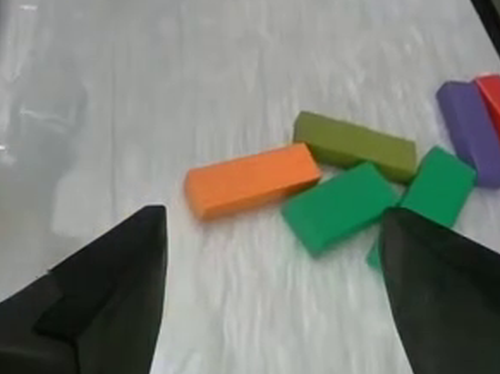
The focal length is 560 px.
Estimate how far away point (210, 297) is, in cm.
26.8
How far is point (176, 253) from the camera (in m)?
0.278
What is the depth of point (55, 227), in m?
0.272
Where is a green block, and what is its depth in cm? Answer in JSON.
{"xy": [346, 144], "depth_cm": 32.1}
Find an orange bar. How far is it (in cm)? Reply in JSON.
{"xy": [231, 186], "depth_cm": 28.9}
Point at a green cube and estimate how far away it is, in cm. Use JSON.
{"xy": [440, 187], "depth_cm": 31.6}
